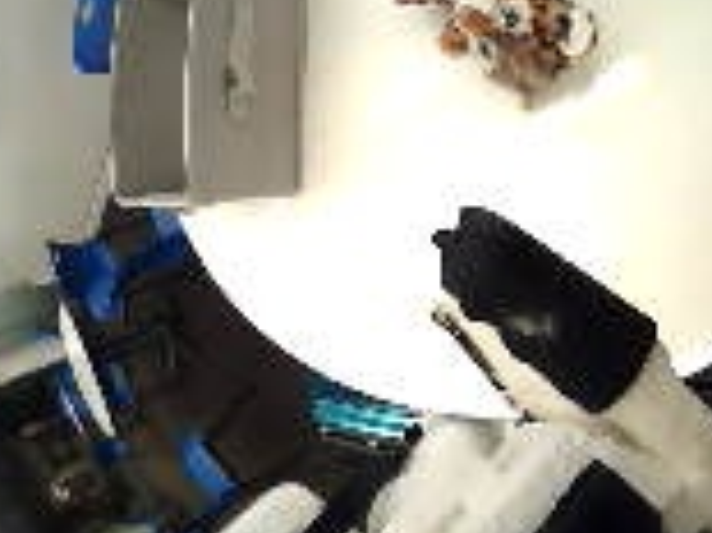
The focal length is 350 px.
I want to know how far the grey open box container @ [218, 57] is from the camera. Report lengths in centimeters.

30.5

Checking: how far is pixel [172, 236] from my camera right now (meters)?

1.276

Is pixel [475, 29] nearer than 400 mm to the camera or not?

yes

